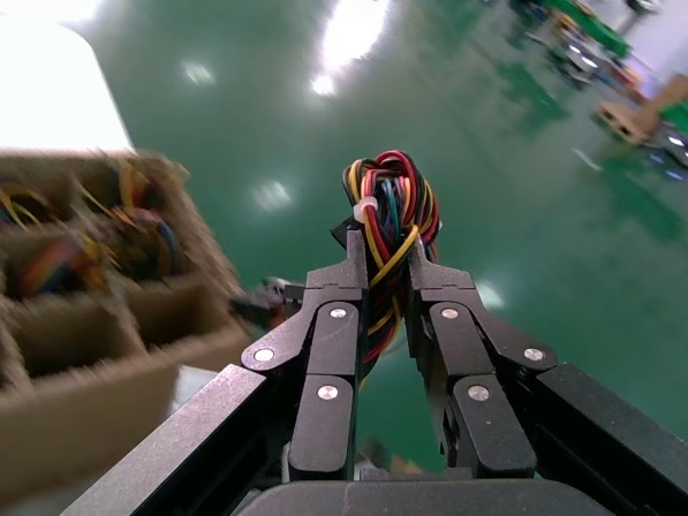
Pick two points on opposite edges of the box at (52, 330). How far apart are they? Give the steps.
Actual size ≈ 32.7 cm
Opposite edges: (51, 157), (54, 486)
Apparent size = √((54 - 51)² + (486 - 157)²) = 329 px
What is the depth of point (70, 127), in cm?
93.0
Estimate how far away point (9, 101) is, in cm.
89.7
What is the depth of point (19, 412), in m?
0.377
